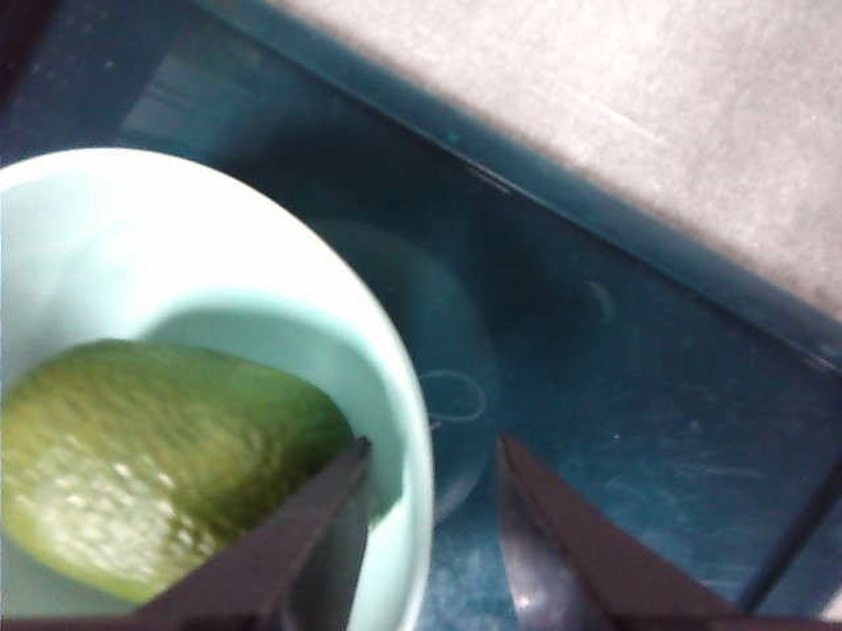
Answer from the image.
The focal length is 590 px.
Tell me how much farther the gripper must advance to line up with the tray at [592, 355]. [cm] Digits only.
2.9
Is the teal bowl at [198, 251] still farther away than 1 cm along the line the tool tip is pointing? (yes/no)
Yes.
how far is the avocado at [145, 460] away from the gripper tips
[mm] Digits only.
56
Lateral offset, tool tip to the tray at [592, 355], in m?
right by 0.039
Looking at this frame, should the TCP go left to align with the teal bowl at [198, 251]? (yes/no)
Yes.
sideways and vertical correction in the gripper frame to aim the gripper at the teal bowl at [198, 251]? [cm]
left by 5.3 and up by 3.7
